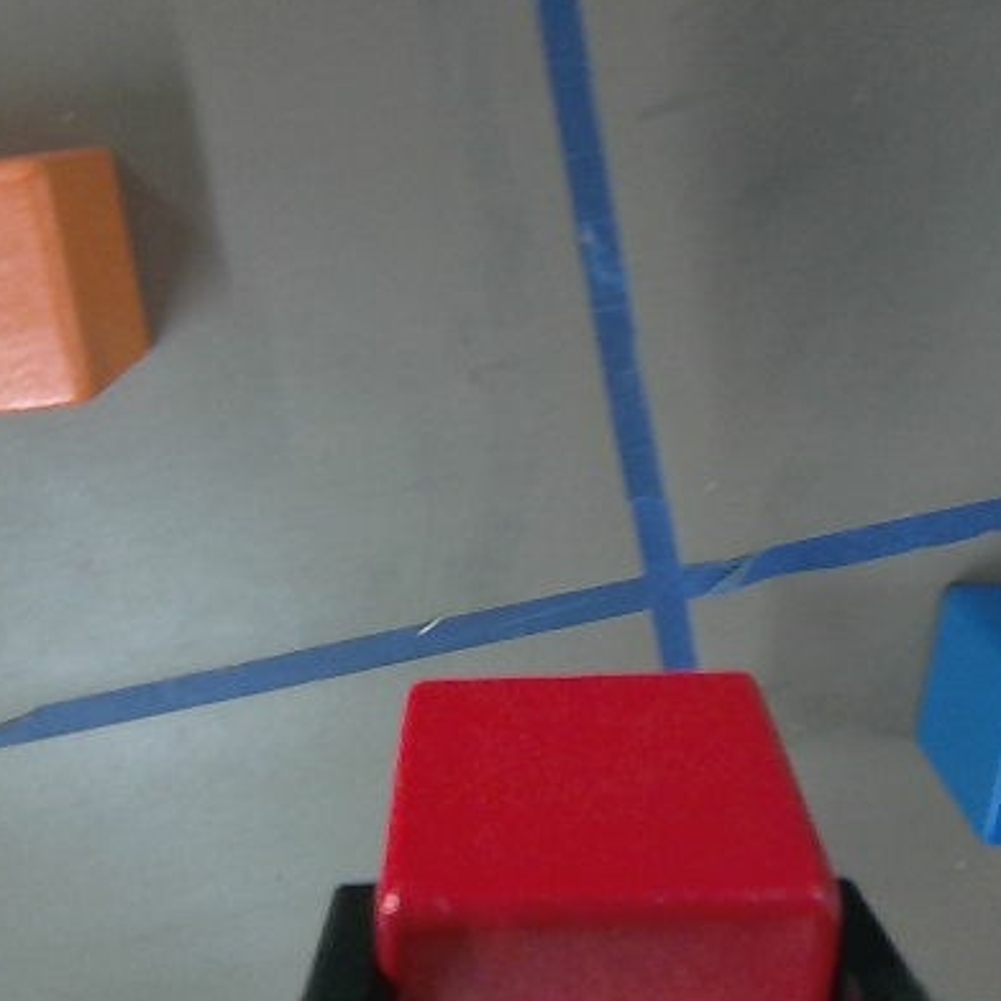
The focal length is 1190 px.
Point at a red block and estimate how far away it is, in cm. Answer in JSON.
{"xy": [610, 912], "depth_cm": 12.2}
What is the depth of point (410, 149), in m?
0.277
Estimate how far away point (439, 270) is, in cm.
28.7
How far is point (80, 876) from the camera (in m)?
0.344
